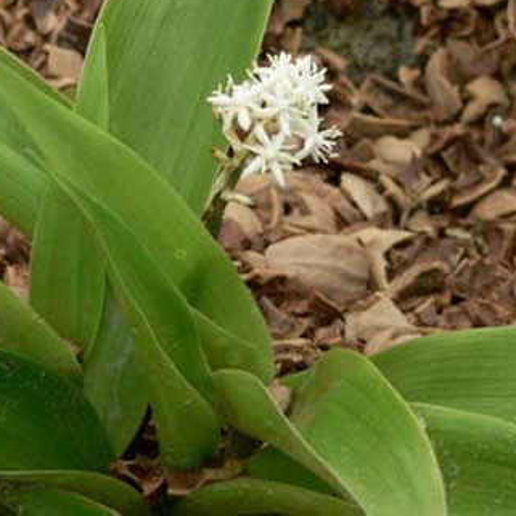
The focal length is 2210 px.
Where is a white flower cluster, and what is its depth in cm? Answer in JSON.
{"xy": [277, 116], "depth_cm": 54.8}
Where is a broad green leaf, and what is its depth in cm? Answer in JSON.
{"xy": [139, 211], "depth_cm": 56.3}
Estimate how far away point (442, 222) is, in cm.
77.7
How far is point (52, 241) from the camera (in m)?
0.608
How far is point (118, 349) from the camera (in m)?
0.623
